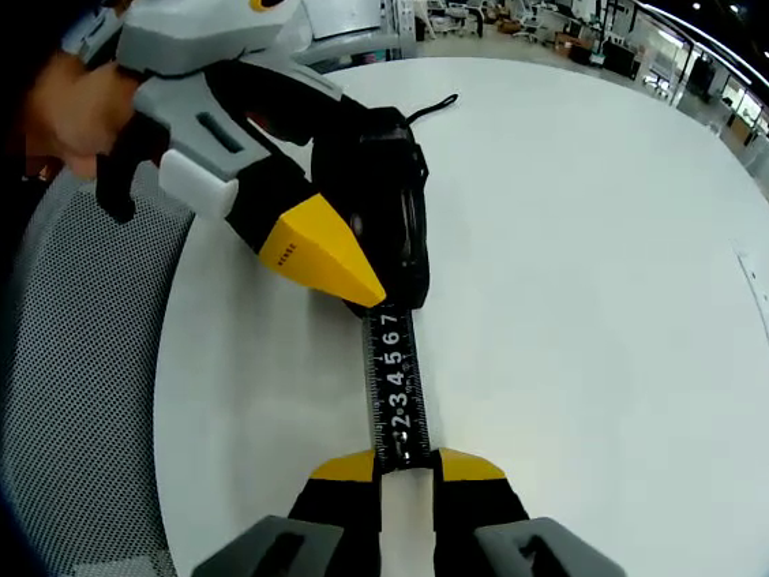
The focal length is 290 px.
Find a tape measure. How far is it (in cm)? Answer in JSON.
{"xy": [401, 441], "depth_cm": 11.6}
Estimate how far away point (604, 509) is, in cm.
10.3
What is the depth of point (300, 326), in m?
0.156
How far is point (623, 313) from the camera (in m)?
0.146
